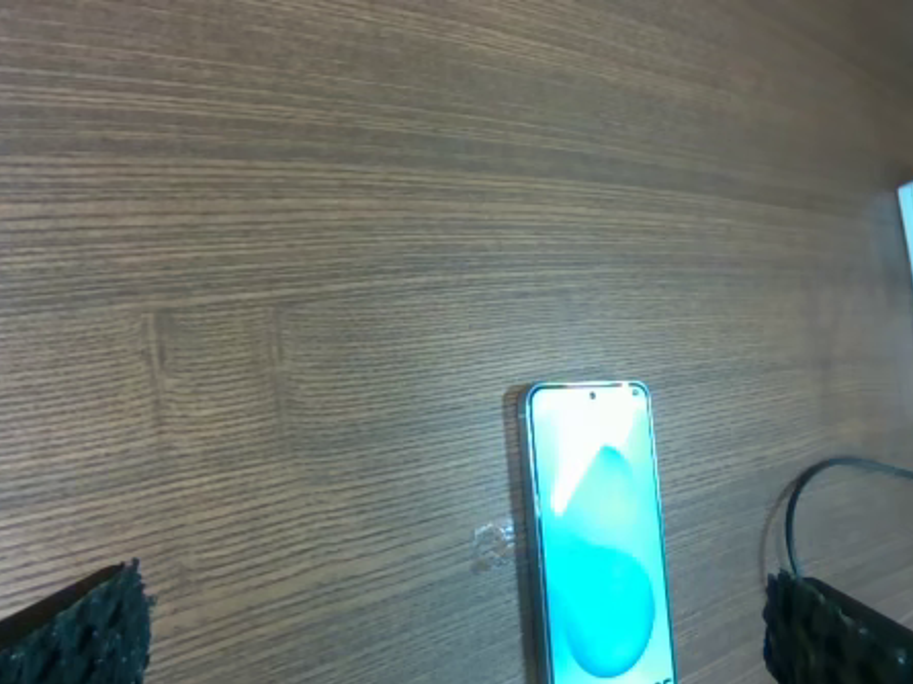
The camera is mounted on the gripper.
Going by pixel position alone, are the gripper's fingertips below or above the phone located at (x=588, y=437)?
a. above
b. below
b
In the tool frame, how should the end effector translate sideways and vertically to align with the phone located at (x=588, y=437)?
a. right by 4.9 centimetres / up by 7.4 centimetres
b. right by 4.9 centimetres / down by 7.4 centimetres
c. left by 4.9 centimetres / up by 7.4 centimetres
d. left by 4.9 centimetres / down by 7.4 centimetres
b
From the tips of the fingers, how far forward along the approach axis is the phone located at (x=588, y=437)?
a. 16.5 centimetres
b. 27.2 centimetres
a
